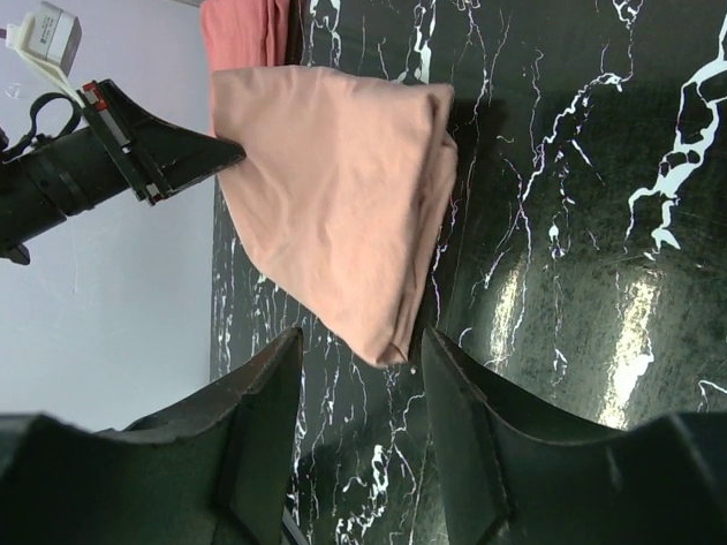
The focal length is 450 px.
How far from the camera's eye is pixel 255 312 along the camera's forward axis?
2.129 feet

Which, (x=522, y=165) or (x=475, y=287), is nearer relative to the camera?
(x=522, y=165)

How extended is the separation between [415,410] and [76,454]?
341mm

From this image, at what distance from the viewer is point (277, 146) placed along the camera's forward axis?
15.77 inches

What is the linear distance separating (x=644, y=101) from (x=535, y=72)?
68 mm

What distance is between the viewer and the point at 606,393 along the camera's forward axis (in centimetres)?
23.1

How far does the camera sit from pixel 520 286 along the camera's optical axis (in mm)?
273

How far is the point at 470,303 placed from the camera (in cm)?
30.7

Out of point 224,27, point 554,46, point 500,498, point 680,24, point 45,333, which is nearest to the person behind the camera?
point 500,498

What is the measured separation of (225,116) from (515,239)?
27.8cm

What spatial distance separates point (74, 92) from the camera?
339mm

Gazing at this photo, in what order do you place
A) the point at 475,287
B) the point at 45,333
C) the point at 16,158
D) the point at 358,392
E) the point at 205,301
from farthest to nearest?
the point at 205,301 > the point at 45,333 > the point at 358,392 > the point at 16,158 > the point at 475,287

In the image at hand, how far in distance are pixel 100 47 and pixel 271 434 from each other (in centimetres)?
78.7

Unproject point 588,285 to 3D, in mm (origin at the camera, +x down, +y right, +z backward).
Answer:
(7, 119, -238)

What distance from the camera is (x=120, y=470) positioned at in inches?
1.81

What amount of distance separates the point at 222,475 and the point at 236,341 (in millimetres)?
686

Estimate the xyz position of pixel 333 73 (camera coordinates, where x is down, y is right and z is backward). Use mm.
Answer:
(-161, -24, -365)

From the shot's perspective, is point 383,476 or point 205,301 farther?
point 205,301

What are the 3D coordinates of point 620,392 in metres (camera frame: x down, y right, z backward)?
(0.061, 0.130, -0.225)

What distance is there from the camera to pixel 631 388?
0.221 meters

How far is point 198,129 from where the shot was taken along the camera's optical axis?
0.784m

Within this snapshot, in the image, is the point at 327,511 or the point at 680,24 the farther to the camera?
the point at 327,511
